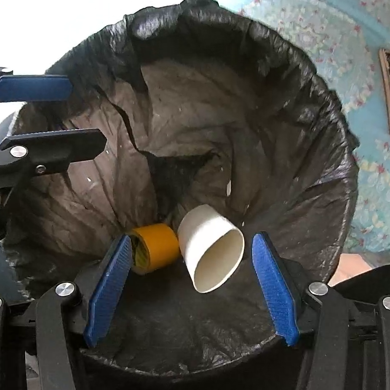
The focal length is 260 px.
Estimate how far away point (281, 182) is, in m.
0.177
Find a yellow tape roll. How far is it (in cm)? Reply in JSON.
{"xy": [155, 245], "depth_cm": 24.0}
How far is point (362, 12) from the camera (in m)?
0.307
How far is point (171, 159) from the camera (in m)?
0.296
